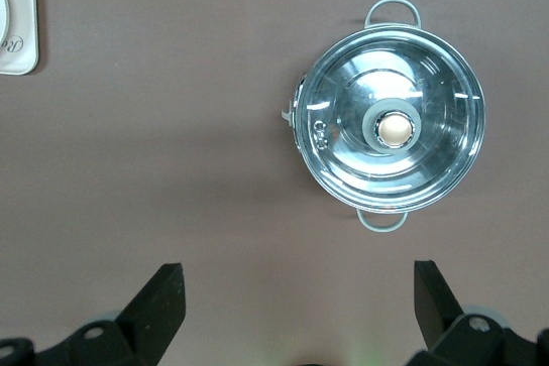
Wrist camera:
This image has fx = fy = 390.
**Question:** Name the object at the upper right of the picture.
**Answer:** A pot with a glass lid

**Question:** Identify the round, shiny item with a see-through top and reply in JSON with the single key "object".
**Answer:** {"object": "lidded pot"}

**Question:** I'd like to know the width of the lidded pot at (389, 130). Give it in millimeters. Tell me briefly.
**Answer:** From the image, the width of the lidded pot at (389, 130) is estimated at 245 mm.

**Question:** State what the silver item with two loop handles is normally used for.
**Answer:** Cooking food

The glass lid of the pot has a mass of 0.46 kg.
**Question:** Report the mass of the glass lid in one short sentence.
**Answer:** The glass lid has a mass of 0.46 kg.

